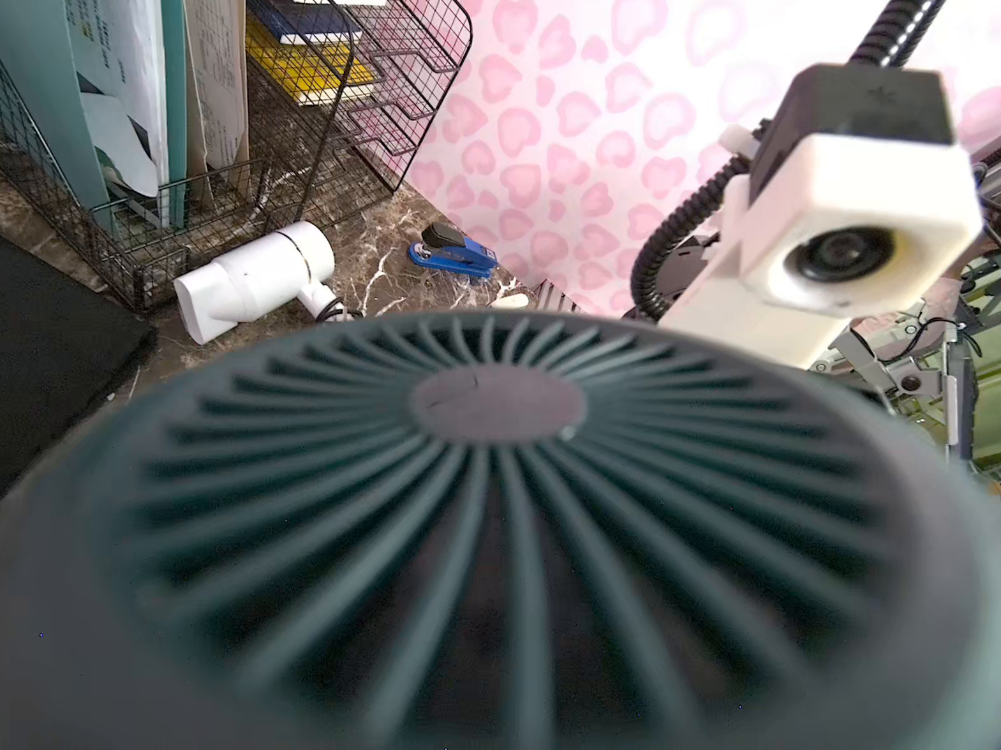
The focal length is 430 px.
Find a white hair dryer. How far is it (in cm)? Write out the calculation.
Location: (258, 277)
Opposite edges: (178, 302), (334, 267)
Size in pixels = √((334 - 178)² + (302 - 267)²) = 160 px
True size ≈ 15.7 cm
Depth = focal length × true size / size in pixels = 430 × 15.7 / 160 = 42.2 cm
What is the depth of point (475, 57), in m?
0.645
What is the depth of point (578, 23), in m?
0.583
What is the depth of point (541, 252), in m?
0.815
